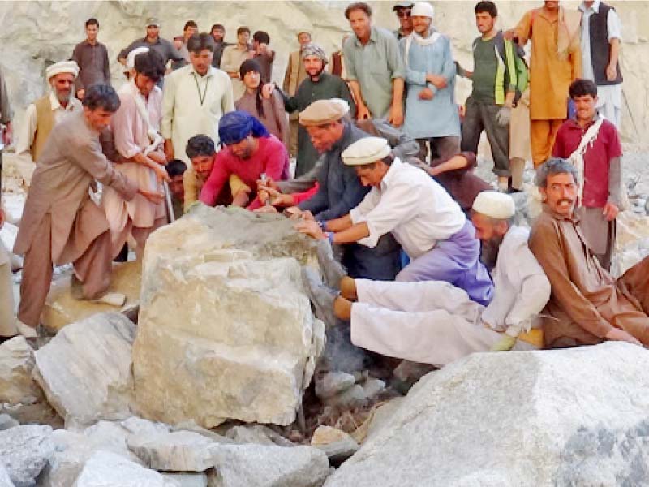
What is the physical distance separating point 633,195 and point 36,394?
296 inches

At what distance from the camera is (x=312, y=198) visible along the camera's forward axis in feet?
19.8

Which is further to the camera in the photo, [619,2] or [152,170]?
[619,2]

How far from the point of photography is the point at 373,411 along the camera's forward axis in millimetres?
5000

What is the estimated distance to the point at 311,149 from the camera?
7395 mm

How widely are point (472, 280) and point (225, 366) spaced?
1.53m

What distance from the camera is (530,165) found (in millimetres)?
12086

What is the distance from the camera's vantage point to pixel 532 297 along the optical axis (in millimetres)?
4594

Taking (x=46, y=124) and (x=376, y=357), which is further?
(x=46, y=124)

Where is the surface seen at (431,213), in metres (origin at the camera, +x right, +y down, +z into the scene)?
(0.59, -0.16, 5.37)

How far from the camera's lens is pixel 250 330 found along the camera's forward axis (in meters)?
5.08

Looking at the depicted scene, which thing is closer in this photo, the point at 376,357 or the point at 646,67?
the point at 376,357

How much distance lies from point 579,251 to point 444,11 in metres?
12.6

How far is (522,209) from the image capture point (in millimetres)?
8148

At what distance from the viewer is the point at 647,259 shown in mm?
5027

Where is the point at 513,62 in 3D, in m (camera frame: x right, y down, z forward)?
(1.58, -1.52, 8.10)

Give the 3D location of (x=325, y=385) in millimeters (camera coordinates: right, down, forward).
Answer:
(7, 767, 5227)

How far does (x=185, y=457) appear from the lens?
3.83m

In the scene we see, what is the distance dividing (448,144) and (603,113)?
1.46 metres

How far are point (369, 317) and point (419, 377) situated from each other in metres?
0.49

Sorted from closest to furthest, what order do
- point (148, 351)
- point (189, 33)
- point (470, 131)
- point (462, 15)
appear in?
point (148, 351)
point (470, 131)
point (189, 33)
point (462, 15)

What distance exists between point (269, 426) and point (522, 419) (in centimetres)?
195

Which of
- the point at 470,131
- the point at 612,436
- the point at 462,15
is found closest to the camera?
the point at 612,436
